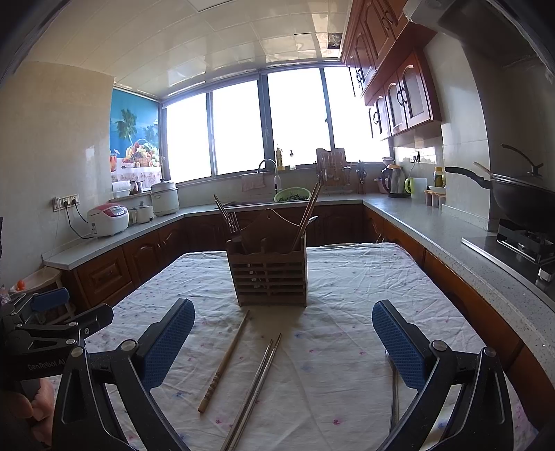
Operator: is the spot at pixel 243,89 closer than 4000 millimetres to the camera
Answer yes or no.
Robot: yes
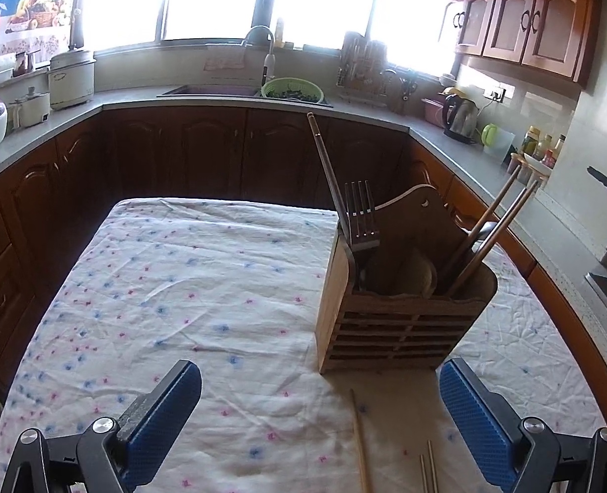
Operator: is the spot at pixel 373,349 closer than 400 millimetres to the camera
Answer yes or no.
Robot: yes
